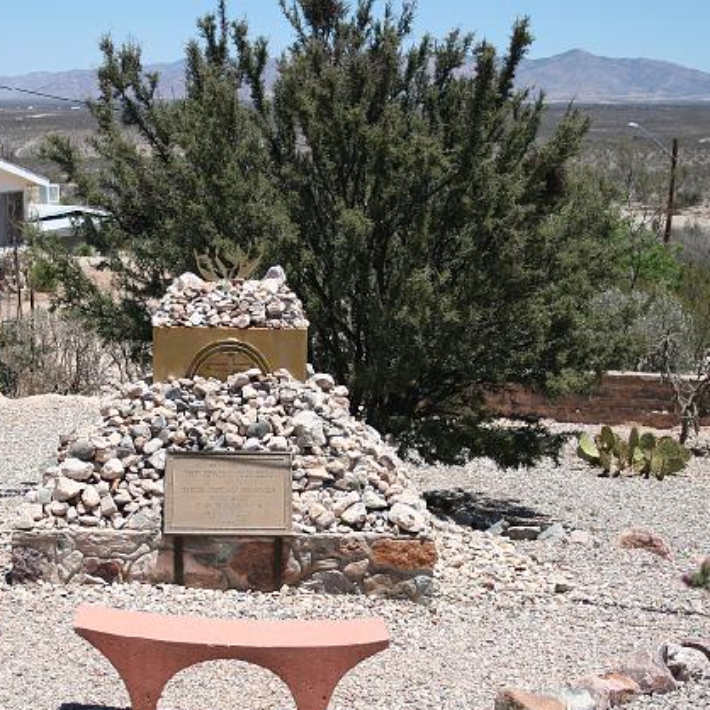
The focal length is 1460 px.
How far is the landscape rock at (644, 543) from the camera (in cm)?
1034.4
